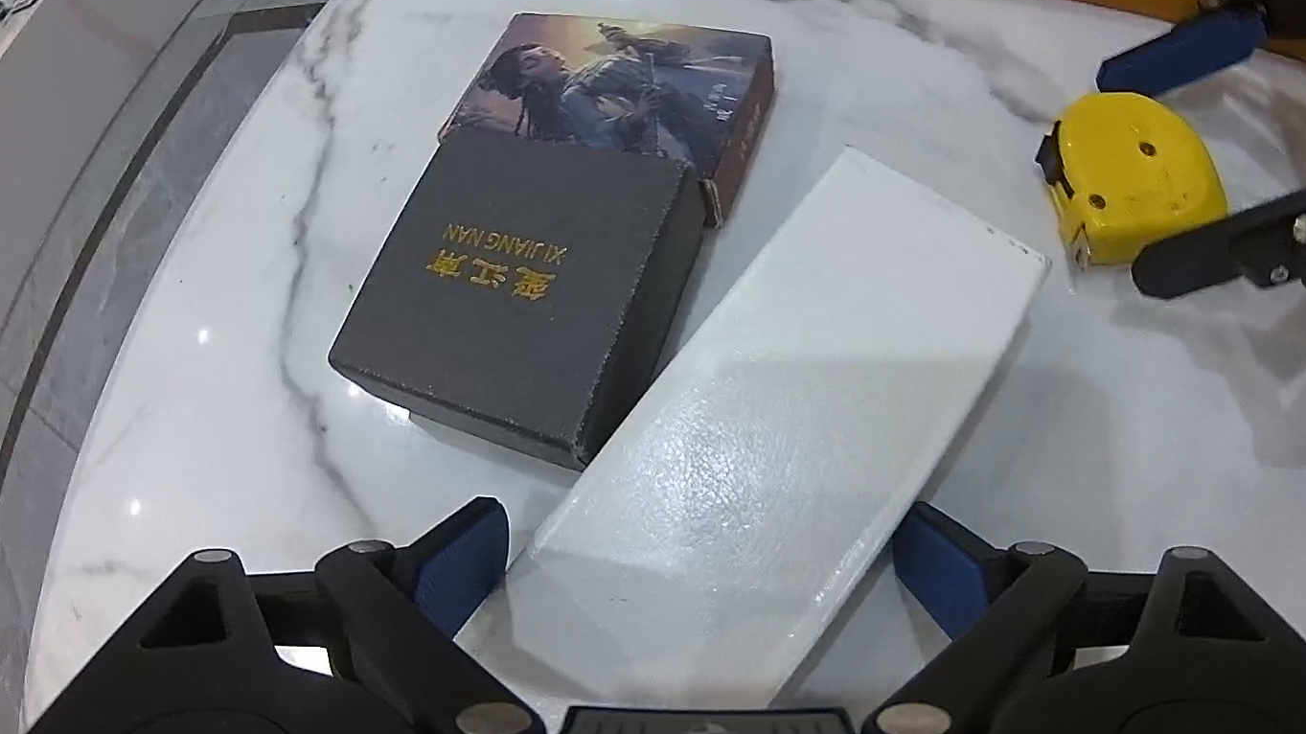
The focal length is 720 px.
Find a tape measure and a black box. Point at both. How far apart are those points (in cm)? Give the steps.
Tape measure: at (1132, 175), depth ≈ 15.6 cm
Black box: at (514, 309), depth ≈ 15.1 cm
Gap in the image plane ≈ 15.4 cm
Depth gap = 15.6 - 15.1 = 0.5 cm
Straight-line distance = √(gap in the image plane² + depth gap²) = √(15.4² + 0.5²) = 15.4 cm
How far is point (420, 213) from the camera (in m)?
0.163
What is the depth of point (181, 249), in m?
0.245
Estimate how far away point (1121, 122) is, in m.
0.162
